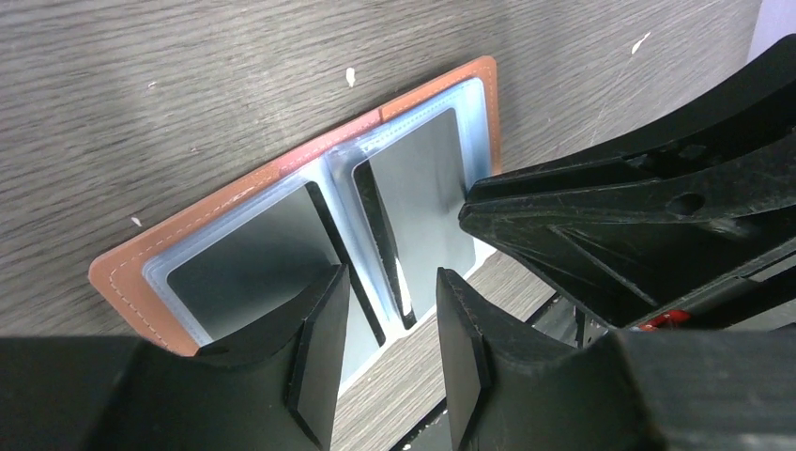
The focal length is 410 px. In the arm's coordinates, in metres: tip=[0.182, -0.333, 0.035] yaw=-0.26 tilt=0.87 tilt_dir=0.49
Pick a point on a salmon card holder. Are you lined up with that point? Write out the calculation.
Salmon card holder: pixel (222, 263)
Where the gripper would land, going straight down: (363, 263)
Error right in the image ≈ -0.052 m
Error up in the image ≈ 0.014 m
Image right, in the arm's axes = (cos(yaw), sin(yaw)) = (cos(-0.26), sin(-0.26)) = (0.966, -0.257)
Image up, in the arm's axes = (-sin(yaw), cos(yaw)) = (0.257, 0.966)
Move = error right × image right + error up × image up = -0.052 × (0.966, -0.257) + 0.014 × (0.257, 0.966) = (-0.047, 0.027) m
New position = tip + move = (0.182, -0.333) + (-0.047, 0.027) = (0.135, -0.306) m
Distance to move = √((-0.047)² + 0.027²) = 0.054 m
Lined up (within 0.02 m)? 0.054 ≥ 0.02, so no
